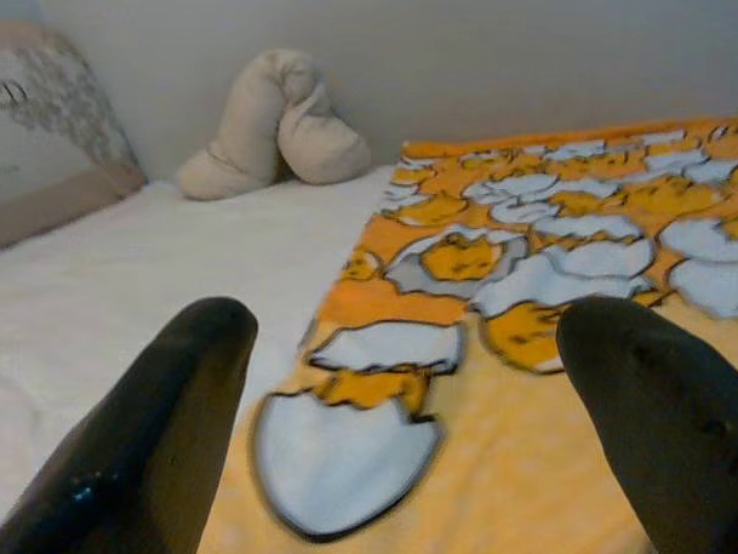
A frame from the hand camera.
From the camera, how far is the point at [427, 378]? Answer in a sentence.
The depth is 37.1 centimetres.

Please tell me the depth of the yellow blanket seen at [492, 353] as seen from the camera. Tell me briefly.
About 39.3 centimetres from the camera.

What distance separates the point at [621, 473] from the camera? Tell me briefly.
8.5 centimetres.

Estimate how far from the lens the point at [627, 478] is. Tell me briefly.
8.4 centimetres, roughly.

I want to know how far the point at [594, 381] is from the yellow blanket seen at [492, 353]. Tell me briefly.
Roughly 30.9 centimetres.

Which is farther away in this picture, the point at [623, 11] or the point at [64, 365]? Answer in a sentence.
My answer is the point at [623, 11].

